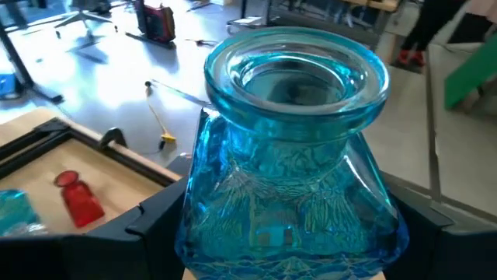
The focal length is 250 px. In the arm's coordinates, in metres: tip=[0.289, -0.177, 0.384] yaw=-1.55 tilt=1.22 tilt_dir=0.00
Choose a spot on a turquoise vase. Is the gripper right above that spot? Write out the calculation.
Turquoise vase: pixel (291, 156)
Going straight down, the gripper lands at: (278, 182)
Error right in the picture ≈ -0.002 m
Error up in the picture ≈ -0.020 m, after correcting for the viewing angle (in raw pixels, the point is above the landing spot)
Picture right, in the arm's axes = (cos(yaw), sin(yaw)) = (cos(-1.55), sin(-1.55)) = (0.021, -1.000)
Picture up, in the arm's axes = (-sin(yaw), cos(yaw)) = (1.000, 0.021)
Move = error right × picture right + error up × picture up = -0.002 × (0.021, -1.000) + (-0.020) × (1.000, 0.021) = (-0.020, 0.002) m
New position = tip + move = (0.289, -0.177) + (-0.020, 0.002) = (0.269, -0.175) m
Length of the move = √((-0.020)² + 0.002²) = 0.02010 m
Lined up (within 0.02 m)? 0.02010 ≥ 0.02, so no
